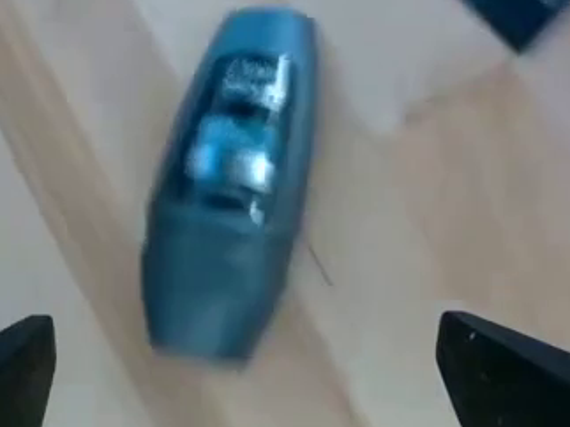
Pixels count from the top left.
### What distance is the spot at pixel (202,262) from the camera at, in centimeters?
16.2 cm

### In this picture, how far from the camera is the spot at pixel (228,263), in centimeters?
16.0 cm

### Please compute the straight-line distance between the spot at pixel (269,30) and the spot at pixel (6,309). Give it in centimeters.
15.5 cm

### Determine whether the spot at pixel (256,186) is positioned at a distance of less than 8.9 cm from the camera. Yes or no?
no

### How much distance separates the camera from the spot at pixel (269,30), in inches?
7.1 in

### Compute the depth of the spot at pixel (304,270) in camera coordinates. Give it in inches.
7.6 in

